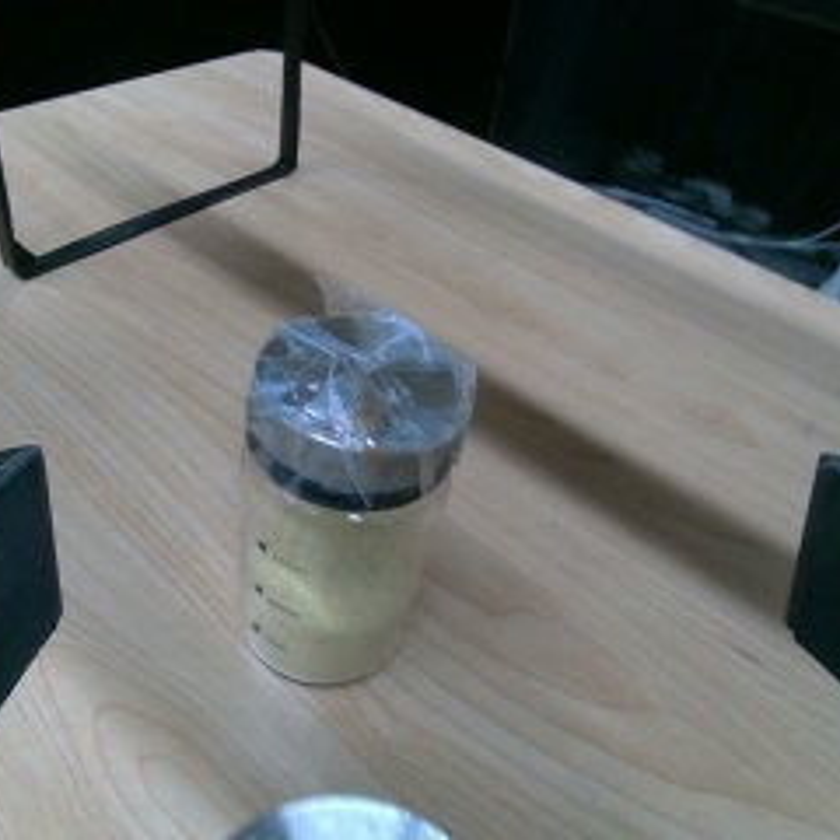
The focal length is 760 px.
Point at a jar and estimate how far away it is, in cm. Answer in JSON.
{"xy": [362, 386], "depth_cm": 18.4}
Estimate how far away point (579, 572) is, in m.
0.29
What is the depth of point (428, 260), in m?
0.44
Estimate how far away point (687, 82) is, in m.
1.92
